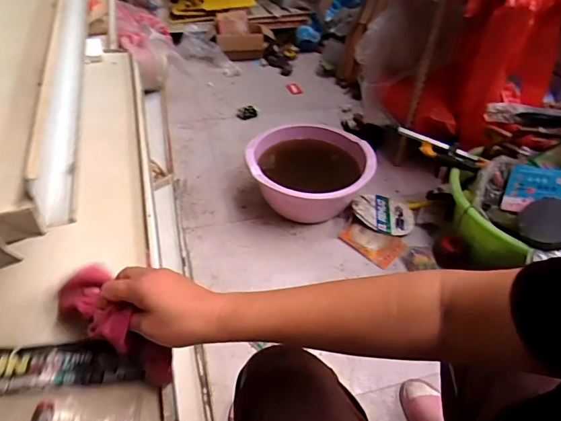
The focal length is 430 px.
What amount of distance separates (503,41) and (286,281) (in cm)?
92.1

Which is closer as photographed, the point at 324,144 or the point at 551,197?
the point at 551,197

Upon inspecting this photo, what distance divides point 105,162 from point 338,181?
85.4 centimetres

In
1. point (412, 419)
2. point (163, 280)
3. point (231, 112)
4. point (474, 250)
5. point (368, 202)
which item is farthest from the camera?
point (231, 112)

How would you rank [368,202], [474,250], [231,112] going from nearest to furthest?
[474,250] → [368,202] → [231,112]

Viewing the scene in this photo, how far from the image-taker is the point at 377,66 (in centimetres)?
145.1

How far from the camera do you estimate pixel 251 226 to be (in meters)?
1.314

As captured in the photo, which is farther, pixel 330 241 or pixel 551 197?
pixel 330 241

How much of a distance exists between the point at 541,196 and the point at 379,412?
2.180 ft

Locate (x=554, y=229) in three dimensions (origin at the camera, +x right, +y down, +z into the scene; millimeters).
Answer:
(662, 46, 1031)

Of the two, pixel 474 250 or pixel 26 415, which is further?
pixel 474 250

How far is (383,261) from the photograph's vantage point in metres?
1.235

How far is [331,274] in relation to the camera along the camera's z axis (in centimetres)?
121.6

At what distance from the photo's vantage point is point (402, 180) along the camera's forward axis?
151.0cm

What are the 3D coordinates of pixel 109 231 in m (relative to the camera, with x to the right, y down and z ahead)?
(-0.248, 0.030, 0.619)

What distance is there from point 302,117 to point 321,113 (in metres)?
0.090

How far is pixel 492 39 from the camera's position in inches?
46.81

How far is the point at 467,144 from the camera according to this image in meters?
1.423

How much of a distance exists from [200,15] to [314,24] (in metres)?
0.582

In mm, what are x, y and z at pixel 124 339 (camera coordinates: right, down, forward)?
(-156, 129, 429)

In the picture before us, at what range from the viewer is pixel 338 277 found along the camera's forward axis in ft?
3.984

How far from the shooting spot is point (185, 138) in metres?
1.622

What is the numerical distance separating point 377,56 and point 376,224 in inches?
22.31
